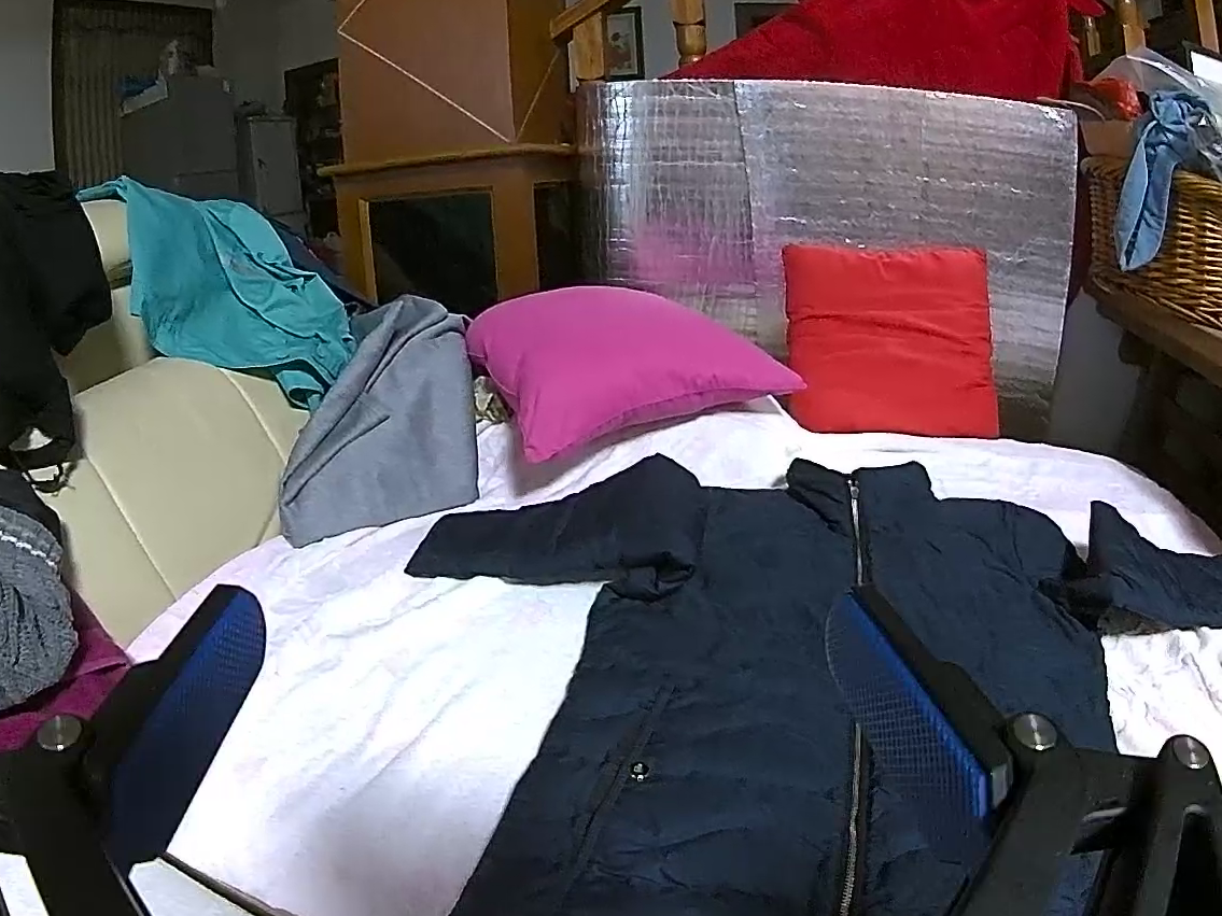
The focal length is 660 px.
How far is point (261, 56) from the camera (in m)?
4.271
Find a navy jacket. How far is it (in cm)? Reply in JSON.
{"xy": [700, 830], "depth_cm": 34.7}
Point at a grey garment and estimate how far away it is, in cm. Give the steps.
Pixel: (389, 446)
Edge pixels: (306, 424), (473, 409)
Size in pixels = √((473 − 306)² + (424 − 409)²) = 168 px
Real size ≈ 23.2 cm
Depth = focal length × real size / size in pixels = 660 × 23.2 / 168 = 91.1 cm
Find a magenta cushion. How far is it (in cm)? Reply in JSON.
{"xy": [586, 364], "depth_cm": 83.0}
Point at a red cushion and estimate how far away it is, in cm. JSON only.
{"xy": [885, 329], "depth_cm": 104.8}
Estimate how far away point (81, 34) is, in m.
3.110
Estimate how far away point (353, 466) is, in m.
0.827
